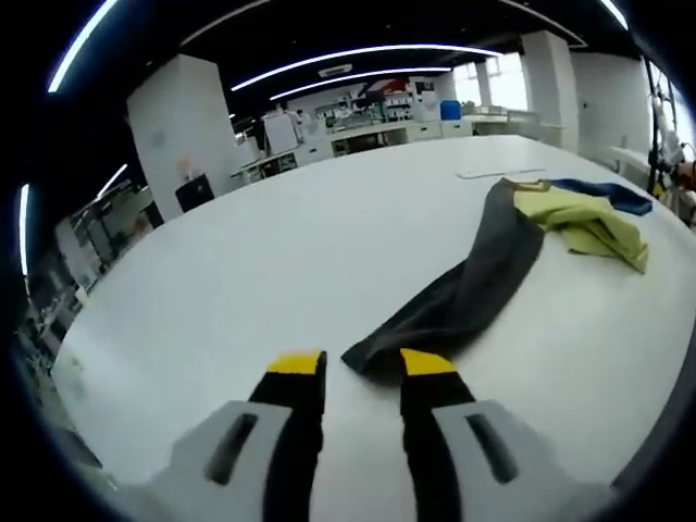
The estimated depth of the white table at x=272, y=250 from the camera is 37.7 cm.
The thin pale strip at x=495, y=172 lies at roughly 48.3 cm from the camera.
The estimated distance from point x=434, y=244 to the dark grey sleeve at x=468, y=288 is 9.7 cm.
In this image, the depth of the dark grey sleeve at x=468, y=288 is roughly 21.2 cm.
